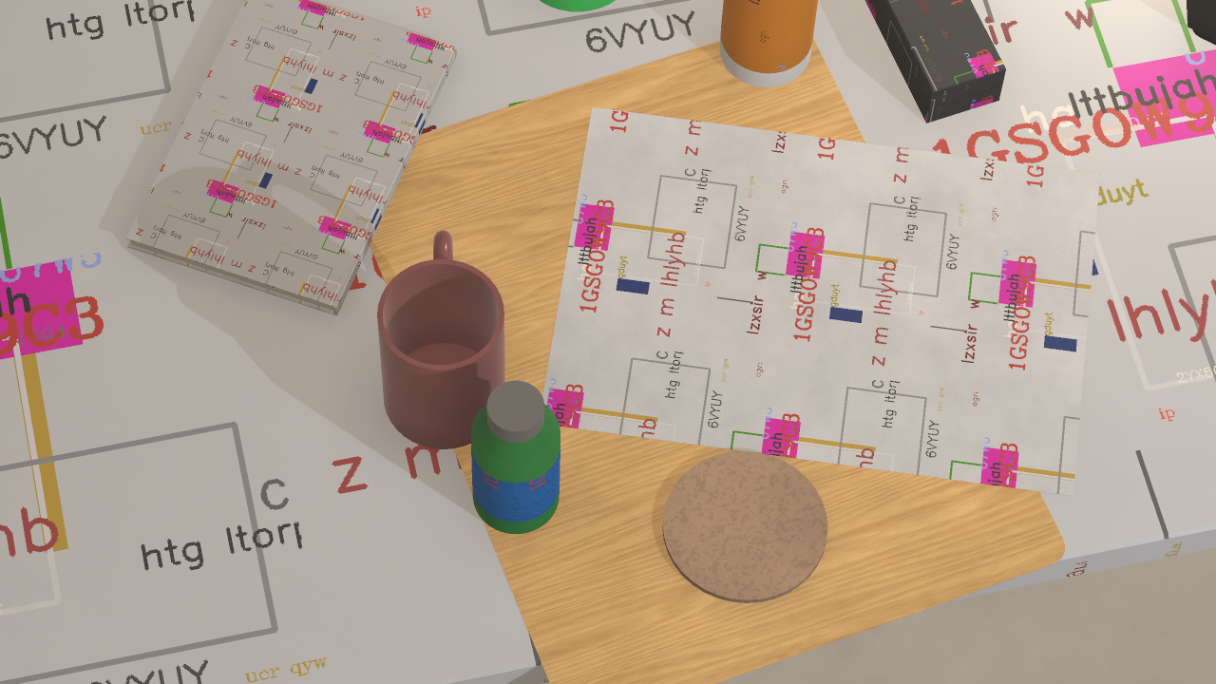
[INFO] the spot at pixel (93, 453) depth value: 1.9 metres
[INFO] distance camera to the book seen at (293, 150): 2.0 metres
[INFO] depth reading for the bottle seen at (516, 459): 1.8 metres
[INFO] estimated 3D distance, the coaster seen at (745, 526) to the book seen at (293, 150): 0.3 metres
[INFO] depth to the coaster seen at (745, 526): 1.9 metres
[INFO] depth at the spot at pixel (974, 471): 1.9 metres
